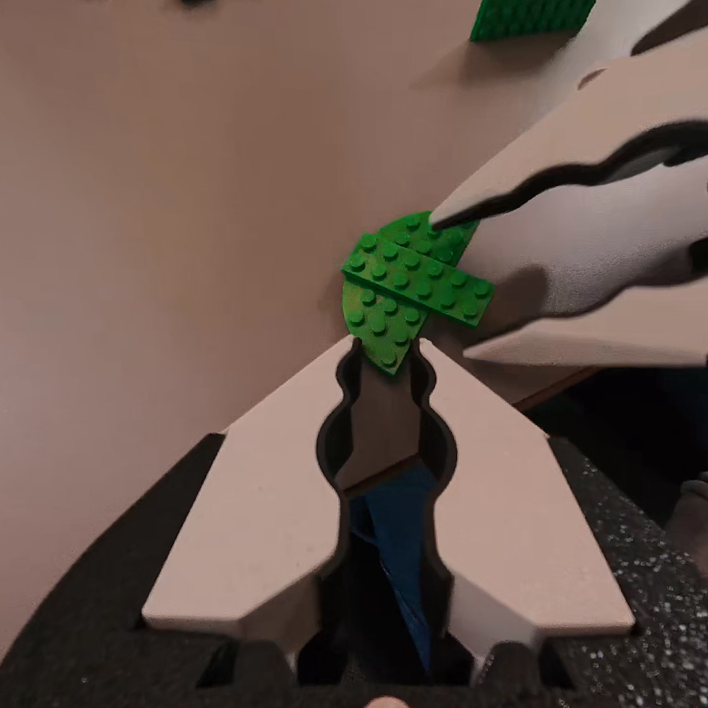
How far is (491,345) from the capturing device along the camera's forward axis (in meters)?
0.146

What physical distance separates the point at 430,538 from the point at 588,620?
0.024m

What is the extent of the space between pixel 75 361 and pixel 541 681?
143 millimetres

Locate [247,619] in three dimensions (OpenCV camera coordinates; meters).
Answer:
(-0.014, 0.035, 0.062)

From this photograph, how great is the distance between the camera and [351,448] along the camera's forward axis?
4.39 inches

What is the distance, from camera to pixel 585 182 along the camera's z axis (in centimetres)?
13.8

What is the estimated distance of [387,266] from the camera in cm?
16.1

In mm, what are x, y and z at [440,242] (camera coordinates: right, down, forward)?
(30, -36, 166)

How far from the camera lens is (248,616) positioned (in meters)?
0.062

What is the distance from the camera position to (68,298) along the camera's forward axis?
15.6 centimetres

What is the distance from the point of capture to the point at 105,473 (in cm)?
13.4

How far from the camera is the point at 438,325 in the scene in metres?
0.166

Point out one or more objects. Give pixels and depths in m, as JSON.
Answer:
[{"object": "green plate assembly", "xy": [404, 282], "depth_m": 0.156}, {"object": "grey-brown table", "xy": [54, 188], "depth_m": 0.173}]
